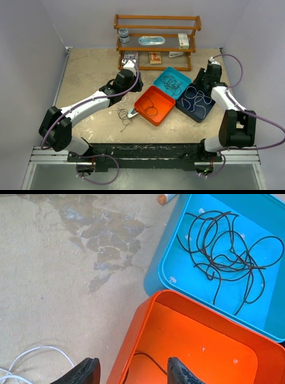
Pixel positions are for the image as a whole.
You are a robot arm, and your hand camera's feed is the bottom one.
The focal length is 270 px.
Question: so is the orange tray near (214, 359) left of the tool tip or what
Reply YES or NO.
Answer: NO

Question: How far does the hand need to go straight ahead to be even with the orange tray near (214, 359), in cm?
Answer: 10.9 cm

